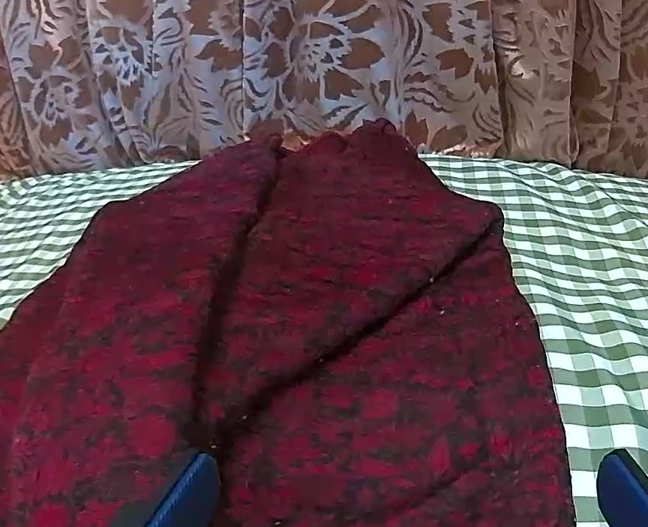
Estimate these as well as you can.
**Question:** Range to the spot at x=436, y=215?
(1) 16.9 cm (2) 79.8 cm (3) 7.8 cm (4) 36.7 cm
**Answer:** (4) 36.7 cm

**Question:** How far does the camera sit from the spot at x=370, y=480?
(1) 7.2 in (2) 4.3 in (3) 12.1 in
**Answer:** (1) 7.2 in

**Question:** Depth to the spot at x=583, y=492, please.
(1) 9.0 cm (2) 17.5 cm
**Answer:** (2) 17.5 cm

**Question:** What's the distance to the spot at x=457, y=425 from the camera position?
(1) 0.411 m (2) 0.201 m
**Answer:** (2) 0.201 m

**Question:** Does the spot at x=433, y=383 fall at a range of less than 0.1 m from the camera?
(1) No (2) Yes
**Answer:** (1) No

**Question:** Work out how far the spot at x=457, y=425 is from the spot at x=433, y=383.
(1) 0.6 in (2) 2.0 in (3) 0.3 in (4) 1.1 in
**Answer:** (4) 1.1 in

